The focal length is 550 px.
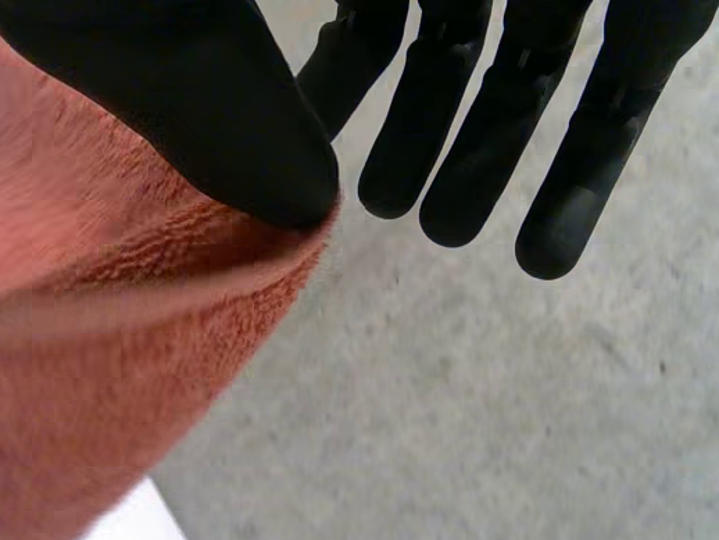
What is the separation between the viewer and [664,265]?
640 millimetres

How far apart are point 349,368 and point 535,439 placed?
0.24 m

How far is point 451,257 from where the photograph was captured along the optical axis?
2.312 feet

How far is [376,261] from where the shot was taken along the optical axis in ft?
2.39

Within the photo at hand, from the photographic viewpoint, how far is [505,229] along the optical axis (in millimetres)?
695

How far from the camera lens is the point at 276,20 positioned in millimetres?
845

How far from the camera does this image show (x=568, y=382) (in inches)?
25.22

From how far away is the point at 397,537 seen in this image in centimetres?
65.2

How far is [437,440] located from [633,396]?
0.769ft

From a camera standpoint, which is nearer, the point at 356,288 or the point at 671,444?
the point at 671,444

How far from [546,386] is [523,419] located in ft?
0.16

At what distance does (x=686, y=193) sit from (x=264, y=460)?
2.054 feet

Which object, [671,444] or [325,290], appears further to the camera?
[325,290]

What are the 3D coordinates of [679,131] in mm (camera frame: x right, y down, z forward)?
(405, -176, 668)

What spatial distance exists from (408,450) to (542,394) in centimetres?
17.4

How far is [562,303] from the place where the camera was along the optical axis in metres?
0.66

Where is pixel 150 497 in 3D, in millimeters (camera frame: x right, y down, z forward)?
(-267, 292, 712)

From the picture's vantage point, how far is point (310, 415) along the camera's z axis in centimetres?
70.8

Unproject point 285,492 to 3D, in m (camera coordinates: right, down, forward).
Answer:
(-0.093, 0.280, 0.696)

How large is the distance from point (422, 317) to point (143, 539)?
42.1 centimetres
